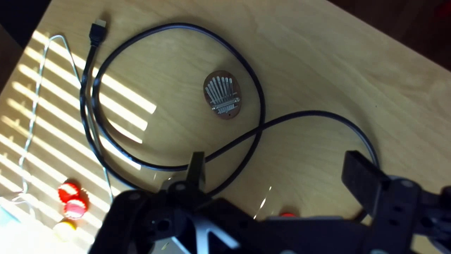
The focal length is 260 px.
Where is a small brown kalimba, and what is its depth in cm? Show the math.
Pixel: (222, 94)
Endpoints: (217, 71), (228, 119)
Size in pixels = √((228 − 217)² + (119 − 71)²) = 49 px
Physical size ≈ 6.9 cm
Depth = focal length × physical size ÷ size in pixels = 260 × 6.9 ÷ 49 = 36.6 cm
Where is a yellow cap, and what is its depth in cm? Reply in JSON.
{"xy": [65, 230], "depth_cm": 40.0}
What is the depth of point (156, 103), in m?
0.387
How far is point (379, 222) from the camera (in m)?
0.085
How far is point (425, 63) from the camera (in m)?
0.355
